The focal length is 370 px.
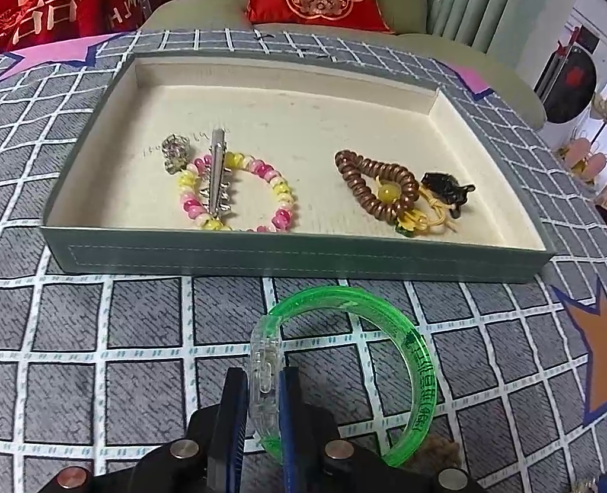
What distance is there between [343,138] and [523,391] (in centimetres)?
21.5

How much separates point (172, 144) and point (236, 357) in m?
0.143

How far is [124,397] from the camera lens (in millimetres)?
127

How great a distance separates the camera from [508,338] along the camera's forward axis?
0.187m

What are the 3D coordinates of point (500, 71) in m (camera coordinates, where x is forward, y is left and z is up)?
(0.793, -0.531, 0.474)

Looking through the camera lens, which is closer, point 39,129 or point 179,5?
point 39,129

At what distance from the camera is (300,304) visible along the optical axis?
147 millimetres

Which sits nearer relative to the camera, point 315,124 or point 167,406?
point 167,406

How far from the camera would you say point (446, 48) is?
35.12 inches

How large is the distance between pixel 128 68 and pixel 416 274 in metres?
0.260

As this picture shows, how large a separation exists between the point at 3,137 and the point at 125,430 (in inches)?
10.27

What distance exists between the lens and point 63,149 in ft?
0.705

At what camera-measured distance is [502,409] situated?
159mm

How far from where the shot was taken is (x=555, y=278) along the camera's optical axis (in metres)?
0.235

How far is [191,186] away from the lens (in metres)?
0.200

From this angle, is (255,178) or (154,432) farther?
(255,178)

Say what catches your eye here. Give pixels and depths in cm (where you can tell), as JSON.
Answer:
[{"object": "brown coil tie", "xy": [370, 182]}, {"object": "silver clip", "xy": [216, 170], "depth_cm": 20.3}, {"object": "pink-yellow bead bracelet", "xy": [283, 198]}, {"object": "green bangle", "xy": [406, 350]}, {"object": "grey tray", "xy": [296, 262], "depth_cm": 17.0}]

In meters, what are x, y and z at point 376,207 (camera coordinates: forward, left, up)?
(0.215, -0.044, 0.024)
